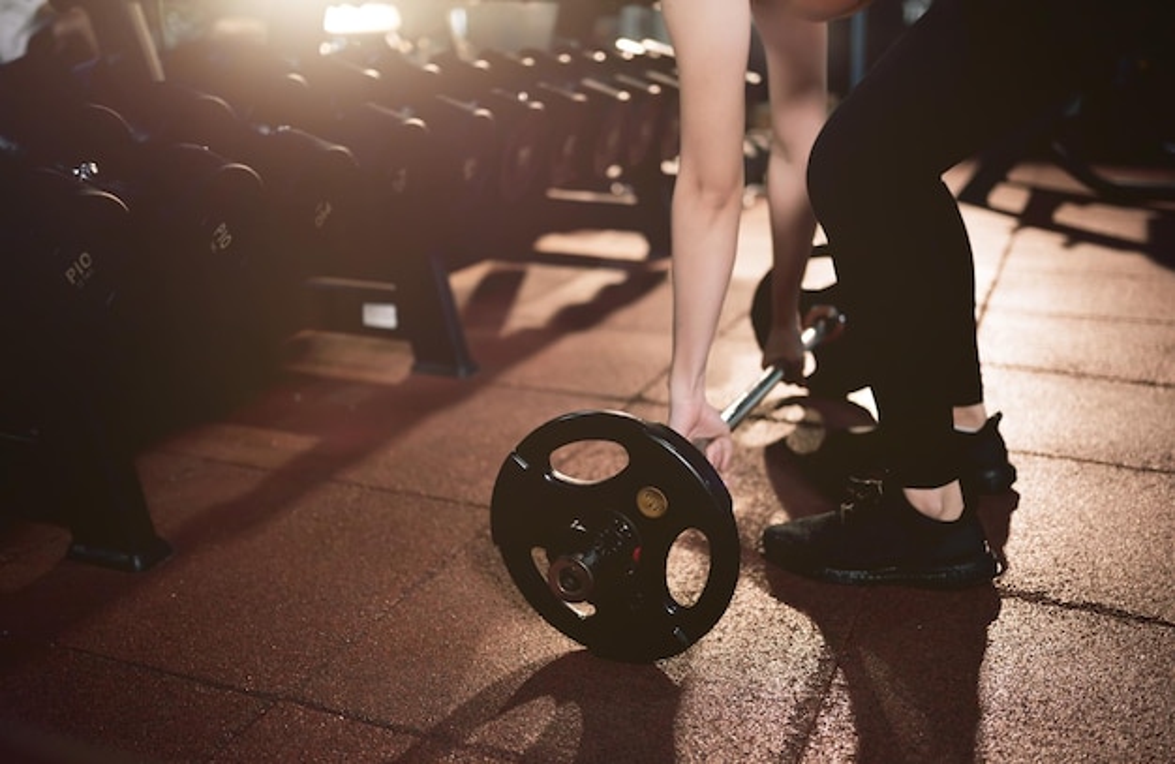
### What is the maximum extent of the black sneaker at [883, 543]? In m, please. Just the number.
0.24

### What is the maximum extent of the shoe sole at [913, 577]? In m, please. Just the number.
0.23

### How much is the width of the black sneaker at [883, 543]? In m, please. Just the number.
0.10

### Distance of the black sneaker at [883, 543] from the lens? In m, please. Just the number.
1.75

